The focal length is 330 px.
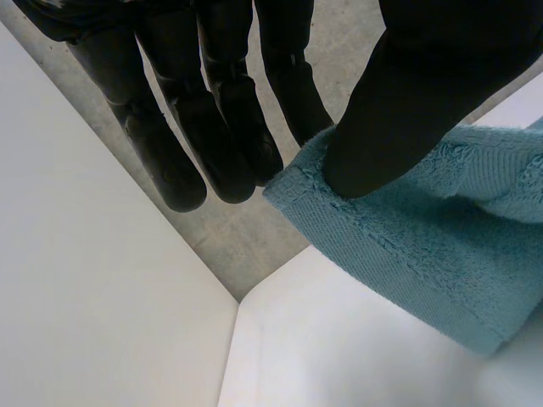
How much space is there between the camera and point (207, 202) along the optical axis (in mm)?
640

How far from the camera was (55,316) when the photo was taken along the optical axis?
12.12 inches

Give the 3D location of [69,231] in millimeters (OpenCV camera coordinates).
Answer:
(-242, 29, 394)

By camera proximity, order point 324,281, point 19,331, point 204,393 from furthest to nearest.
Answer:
point 324,281 > point 204,393 > point 19,331

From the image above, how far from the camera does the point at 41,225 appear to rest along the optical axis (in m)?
0.36

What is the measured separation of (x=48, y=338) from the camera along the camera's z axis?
0.29 meters

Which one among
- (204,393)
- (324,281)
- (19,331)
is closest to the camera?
(19,331)

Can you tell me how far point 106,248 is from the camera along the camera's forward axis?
0.43 metres

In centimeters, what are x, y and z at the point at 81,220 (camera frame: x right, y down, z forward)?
(-24.4, 1.9, 42.5)

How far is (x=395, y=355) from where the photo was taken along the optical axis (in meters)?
0.30

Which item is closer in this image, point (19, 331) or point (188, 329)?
point (19, 331)

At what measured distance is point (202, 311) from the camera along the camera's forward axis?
52.4cm

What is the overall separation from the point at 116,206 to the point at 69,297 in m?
0.20

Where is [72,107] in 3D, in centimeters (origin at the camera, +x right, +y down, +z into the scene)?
(-36.2, -18.0, 59.9)

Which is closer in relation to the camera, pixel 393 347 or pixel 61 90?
pixel 393 347

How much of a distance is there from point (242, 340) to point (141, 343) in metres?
0.17

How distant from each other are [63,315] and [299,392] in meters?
0.24

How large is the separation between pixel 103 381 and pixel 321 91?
0.53m

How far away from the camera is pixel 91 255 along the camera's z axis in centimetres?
39.9

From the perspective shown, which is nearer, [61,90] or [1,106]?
[1,106]

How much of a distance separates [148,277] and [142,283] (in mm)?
19

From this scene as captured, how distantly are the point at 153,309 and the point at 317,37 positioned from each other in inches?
20.25

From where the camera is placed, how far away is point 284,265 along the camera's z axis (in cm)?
64.4
